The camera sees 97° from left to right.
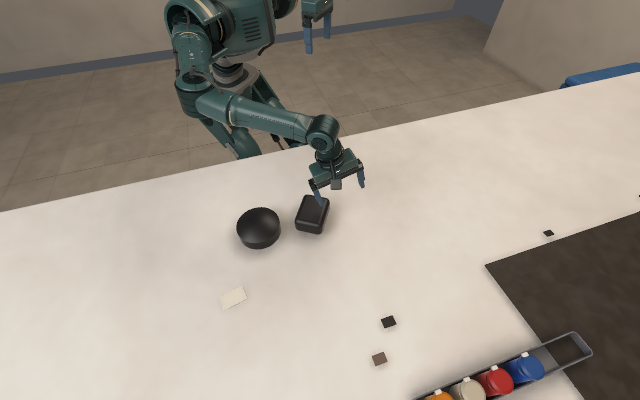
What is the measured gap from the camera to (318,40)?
11.034ft

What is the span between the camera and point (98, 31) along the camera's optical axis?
115.50 inches

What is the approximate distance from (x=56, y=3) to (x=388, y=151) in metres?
3.621

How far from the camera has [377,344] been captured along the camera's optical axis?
62.5 cm

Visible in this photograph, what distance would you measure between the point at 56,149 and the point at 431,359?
2.846 m

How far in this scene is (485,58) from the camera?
3034 mm

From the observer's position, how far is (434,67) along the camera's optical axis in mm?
2922

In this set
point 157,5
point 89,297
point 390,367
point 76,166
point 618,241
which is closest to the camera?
point 390,367

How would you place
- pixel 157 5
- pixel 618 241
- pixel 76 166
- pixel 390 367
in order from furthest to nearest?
pixel 157 5 > pixel 76 166 > pixel 618 241 > pixel 390 367

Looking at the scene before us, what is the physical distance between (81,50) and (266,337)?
152.43 inches

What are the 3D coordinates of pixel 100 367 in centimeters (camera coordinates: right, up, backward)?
(-46.7, -35.6, -60.3)

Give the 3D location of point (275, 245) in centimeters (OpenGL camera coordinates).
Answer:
(-12.3, -12.6, -78.4)

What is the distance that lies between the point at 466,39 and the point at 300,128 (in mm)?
3705

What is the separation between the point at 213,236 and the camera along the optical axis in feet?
2.640

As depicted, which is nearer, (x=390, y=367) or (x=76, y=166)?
(x=390, y=367)

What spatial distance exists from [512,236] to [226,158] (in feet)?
6.014

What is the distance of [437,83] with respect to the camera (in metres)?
2.724

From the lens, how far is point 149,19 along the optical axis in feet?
9.813

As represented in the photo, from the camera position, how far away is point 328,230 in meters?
0.813

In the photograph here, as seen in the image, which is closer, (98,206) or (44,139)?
(98,206)

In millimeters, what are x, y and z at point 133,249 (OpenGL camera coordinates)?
(-514, -136, -781)

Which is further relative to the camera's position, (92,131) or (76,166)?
(92,131)

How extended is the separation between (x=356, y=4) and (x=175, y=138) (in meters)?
2.812
